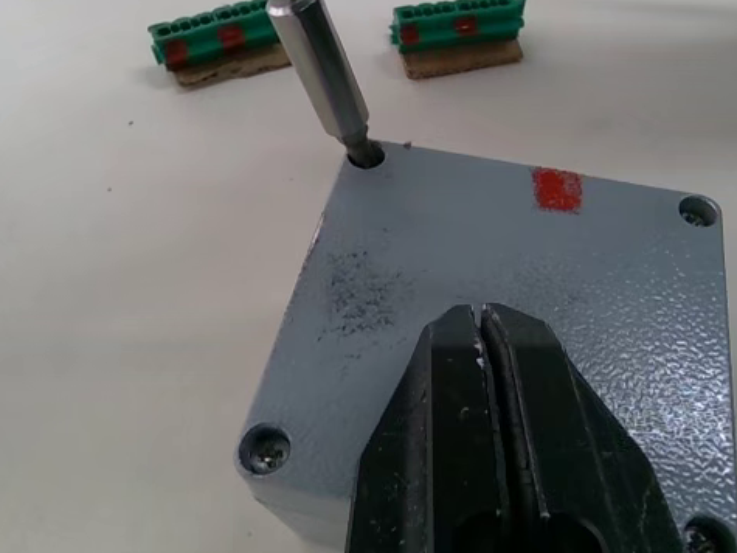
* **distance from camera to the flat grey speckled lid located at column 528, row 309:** 10.1 centimetres
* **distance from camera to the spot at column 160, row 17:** 22.7 centimetres
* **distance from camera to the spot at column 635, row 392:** 9.3 centimetres
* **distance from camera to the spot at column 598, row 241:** 10.8 centimetres
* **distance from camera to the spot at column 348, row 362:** 9.7 centimetres
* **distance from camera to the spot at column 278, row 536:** 13.0 centimetres
